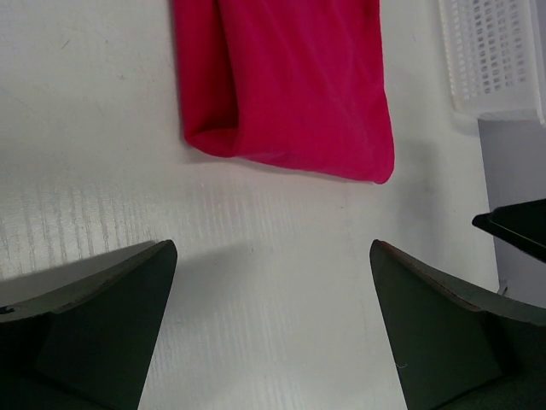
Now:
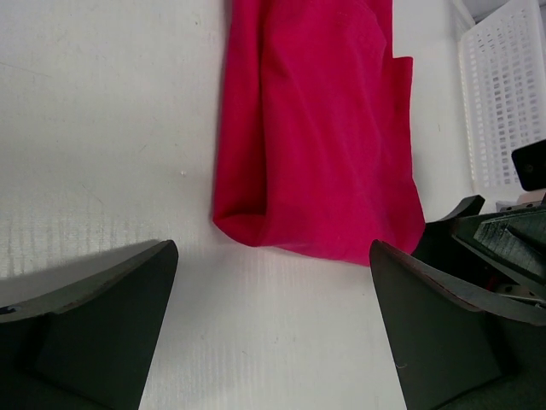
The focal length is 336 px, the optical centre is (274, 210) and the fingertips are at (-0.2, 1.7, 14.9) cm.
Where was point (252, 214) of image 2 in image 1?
[224, 128]
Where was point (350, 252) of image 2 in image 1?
[328, 163]
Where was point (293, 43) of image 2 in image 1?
out of view
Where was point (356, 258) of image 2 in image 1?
[335, 170]
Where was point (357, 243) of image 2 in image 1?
[336, 153]
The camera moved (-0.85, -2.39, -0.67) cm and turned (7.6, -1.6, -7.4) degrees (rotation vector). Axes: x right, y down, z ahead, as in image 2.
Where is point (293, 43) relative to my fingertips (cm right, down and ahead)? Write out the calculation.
Match in image 1: out of view, so can't triangulate
Depth by eye ≈ 19.4 cm
Right of the camera = (x - centre x) × depth / focal length = (293 - 274) × 19.4 / 336 = 1.1 cm
Down from the camera = (y - centre y) × depth / focal length = (43 - 210) × 19.4 / 336 = -9.6 cm
From the fingertips = (right, down, depth) - fingertips = (1.1, -9.6, 19.4) - (-0.2, 1.7, 14.9) = (1.3, -11.3, 4.5) cm
Would the fingertips close on that exact spot? no
